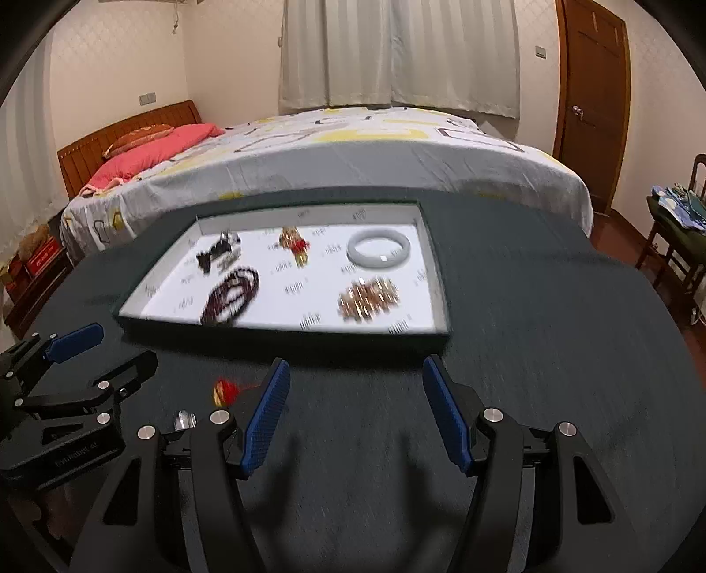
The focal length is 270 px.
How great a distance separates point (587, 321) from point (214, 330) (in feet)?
1.10

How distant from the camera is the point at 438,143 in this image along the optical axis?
44.3cm

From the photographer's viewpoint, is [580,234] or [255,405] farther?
[580,234]

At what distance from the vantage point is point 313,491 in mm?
125

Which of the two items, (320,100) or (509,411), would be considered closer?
(509,411)

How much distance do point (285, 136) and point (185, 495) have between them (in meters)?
0.81

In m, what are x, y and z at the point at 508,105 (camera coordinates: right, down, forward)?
(1.014, -1.272, 1.261)

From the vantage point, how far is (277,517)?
0.365ft

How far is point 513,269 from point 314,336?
0.22 m

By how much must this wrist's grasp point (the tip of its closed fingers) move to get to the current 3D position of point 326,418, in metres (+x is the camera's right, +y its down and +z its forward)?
(-0.021, 0.042, 0.032)

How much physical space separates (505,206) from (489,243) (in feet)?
0.57

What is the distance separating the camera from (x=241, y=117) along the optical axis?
1633mm

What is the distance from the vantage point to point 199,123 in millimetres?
1613

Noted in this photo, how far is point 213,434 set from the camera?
64mm

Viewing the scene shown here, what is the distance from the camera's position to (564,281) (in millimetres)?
240

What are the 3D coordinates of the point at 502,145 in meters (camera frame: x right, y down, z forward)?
(0.339, -0.349, 0.493)

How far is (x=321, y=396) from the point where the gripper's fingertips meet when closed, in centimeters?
5.9

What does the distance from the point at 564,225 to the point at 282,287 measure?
47.1cm

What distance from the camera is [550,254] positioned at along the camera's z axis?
278 mm

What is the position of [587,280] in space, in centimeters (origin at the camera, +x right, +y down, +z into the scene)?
(27.8, -1.7, 23.8)

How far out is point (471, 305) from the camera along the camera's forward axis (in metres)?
0.23

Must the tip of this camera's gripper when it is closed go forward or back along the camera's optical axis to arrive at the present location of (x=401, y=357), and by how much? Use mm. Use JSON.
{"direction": "forward", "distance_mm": 53}

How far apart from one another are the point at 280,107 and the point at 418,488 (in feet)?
7.00

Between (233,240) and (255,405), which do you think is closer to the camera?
(255,405)

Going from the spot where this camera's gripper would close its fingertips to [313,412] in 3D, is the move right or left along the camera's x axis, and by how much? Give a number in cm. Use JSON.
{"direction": "left", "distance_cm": 3.0}

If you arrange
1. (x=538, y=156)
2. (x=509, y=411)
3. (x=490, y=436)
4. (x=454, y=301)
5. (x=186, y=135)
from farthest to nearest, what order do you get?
1. (x=186, y=135)
2. (x=538, y=156)
3. (x=454, y=301)
4. (x=509, y=411)
5. (x=490, y=436)

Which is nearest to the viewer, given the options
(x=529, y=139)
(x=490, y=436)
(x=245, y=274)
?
(x=490, y=436)
